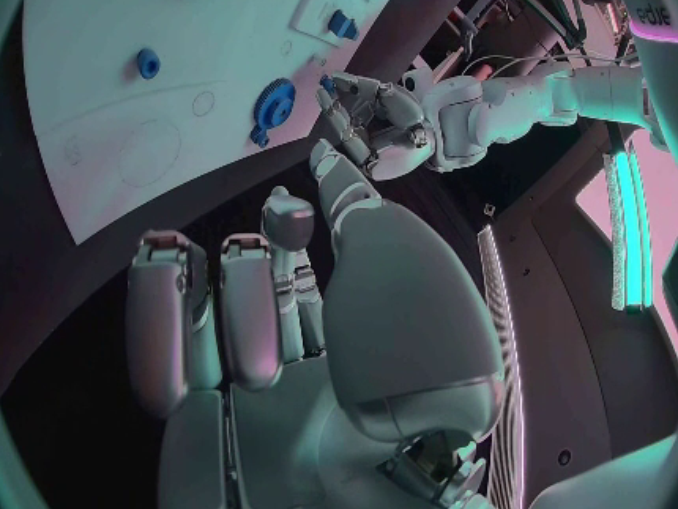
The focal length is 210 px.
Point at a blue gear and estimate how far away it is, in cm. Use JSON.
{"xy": [273, 104], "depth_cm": 23.5}
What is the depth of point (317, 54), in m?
0.249
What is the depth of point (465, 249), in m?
2.088
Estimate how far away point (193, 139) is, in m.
0.183
